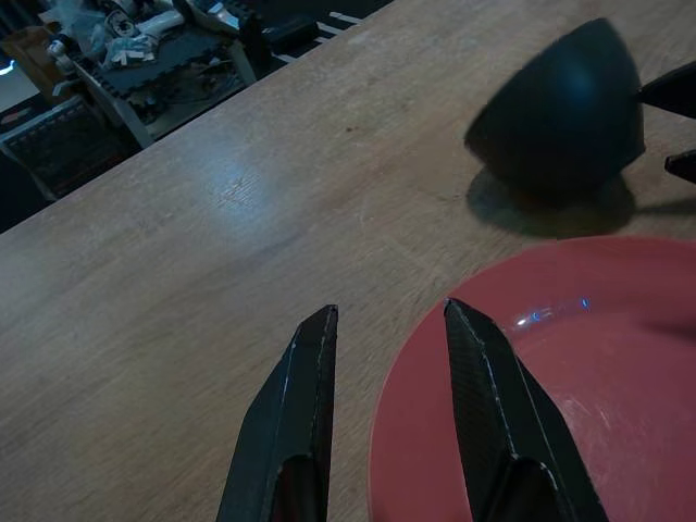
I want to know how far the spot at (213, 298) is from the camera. approximately 27.7 cm
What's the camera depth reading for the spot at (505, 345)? approximately 8.4 cm
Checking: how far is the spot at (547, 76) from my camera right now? approximately 21.4 cm
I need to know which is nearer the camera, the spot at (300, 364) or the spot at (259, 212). the spot at (300, 364)
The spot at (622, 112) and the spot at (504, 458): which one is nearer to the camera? the spot at (504, 458)
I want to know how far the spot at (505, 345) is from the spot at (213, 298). approximately 22.5 cm
